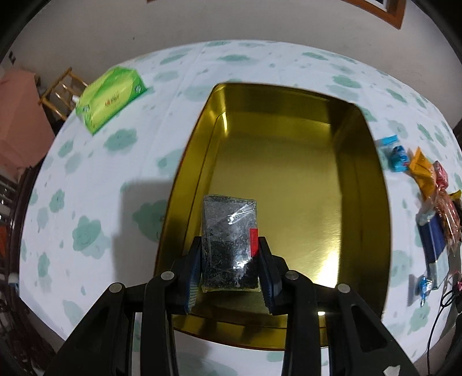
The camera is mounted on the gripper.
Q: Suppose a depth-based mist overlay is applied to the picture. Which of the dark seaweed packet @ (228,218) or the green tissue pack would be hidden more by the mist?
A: the green tissue pack
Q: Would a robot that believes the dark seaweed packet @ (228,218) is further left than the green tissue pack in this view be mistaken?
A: yes
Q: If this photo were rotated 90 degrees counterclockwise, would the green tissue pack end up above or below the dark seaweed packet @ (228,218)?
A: below
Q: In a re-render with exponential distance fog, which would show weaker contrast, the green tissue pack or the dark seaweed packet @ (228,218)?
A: the green tissue pack
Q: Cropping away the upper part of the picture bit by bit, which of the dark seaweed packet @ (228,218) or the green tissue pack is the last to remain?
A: the dark seaweed packet
